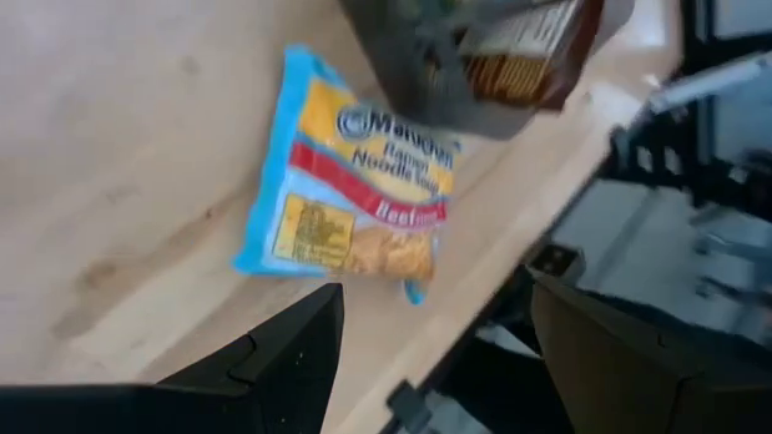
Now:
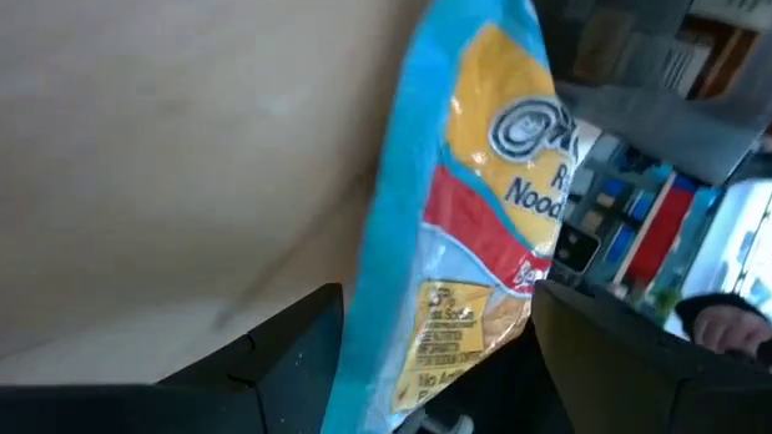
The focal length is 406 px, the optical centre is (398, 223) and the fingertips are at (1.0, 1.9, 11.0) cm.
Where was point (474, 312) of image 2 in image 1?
[344, 226]
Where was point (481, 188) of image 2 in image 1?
[334, 155]
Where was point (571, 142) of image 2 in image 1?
[391, 129]
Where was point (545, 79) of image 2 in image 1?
[353, 98]
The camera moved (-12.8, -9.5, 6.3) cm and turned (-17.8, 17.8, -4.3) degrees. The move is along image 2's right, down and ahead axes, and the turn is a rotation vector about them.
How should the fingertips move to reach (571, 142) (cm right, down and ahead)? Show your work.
In image 1: (391, 129)
Lens distortion: small
With the camera's turn undone = (391, 129) rotated by (17.8, -17.8, 4.3) degrees = (263, -36)
Parallax in x = 263 - 571 = -308 px
Pixels from centre = 263 - 398 = -135 px
Depth = (focal length * move right - pixels from centre * move ahead) / parallax = (406 * (-12.8) - (-135) * 6.3) / (-308) = (-5196.8 - (-850.5)) / (-308) = -4346.3 / (-308) = 14.1 cm
Right of the camera = (x - centre x) * depth / focal length = (571 - 398) * 14.1 / 406 = 6.0 cm
Down from the camera = (y - centre y) * depth / focal length = (142 - 223) * 14.1 / 406 = -2.8 cm
Offset = (right, down, depth) - fingertips = (6.0, -2.8, 14.1) - (1.0, 1.9, 11.0) = (5.0, -4.7, 3.1) cm
Would closing now pinch that exact spot? no
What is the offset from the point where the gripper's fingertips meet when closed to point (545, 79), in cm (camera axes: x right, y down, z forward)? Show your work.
In image 1: (353, 98)
Lens distortion: small
With the camera's turn undone = (353, 98) rotated by (17.8, -17.8, 4.3) degrees = (212, -92)
Parallax in x = 212 - 545 = -333 px
Pixels from centre = 212 - 398 = -186 px
Depth = (focal length * move right - pixels from centre * move ahead) / parallax = (406 * (-12.8) - (-186) * 6.3) / (-333) = (-5196.8 - (-1171.8)) / (-333) = -4025 / (-333) = 12.1 cm
Right of the camera = (x - centre x) * depth / focal length = (545 - 398) * 12.1 / 406 = 4.4 cm
Down from the camera = (y - centre y) * depth / focal length = (79 - 223) * 12.1 / 406 = -4.3 cm
Offset = (right, down, depth) - fingertips = (4.4, -4.3, 12.1) - (1.0, 1.9, 11.0) = (3.4, -6.2, 1.1) cm
Would closing now pinch that exact spot? no
